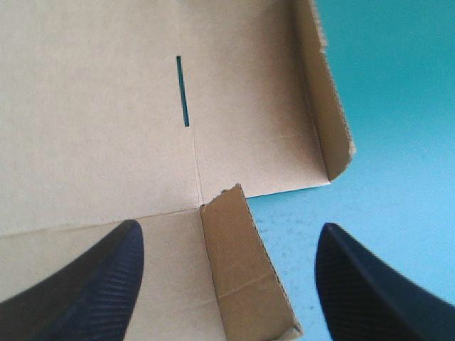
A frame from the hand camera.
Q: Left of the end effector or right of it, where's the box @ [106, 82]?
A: Left, I think.
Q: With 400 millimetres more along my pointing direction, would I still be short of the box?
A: no
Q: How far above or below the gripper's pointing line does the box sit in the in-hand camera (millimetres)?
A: That's 30 millimetres up, gripper frame.
